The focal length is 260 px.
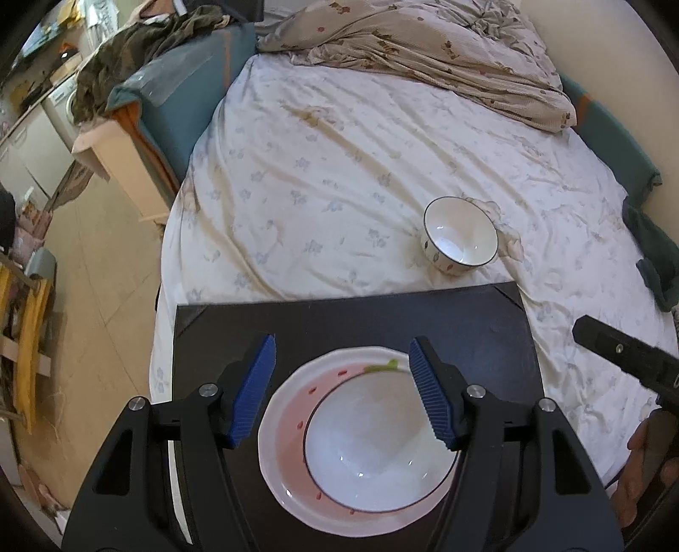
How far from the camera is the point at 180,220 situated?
0.34m

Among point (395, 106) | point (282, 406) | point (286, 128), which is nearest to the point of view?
point (282, 406)

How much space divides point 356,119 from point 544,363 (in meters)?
0.58

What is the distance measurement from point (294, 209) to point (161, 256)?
215 millimetres

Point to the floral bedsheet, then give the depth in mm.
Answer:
(340, 170), 419 mm

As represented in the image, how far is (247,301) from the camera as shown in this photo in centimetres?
30.7

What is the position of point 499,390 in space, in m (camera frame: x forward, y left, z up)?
(0.265, -0.203, -0.150)

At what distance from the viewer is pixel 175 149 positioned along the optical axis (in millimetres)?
345

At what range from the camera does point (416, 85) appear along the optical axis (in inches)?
25.42

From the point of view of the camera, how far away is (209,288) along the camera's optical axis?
308mm

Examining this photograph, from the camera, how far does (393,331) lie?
0.30m

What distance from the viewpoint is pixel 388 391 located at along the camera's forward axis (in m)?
0.17

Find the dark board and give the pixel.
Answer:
[340, 323]

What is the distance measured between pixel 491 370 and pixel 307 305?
25.0 centimetres

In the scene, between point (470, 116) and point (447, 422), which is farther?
point (470, 116)

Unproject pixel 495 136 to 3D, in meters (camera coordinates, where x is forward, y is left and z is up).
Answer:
(0.513, -0.393, 0.346)

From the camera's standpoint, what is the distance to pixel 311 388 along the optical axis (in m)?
0.23

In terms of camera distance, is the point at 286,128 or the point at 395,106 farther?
the point at 395,106

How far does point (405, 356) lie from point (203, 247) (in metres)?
0.30
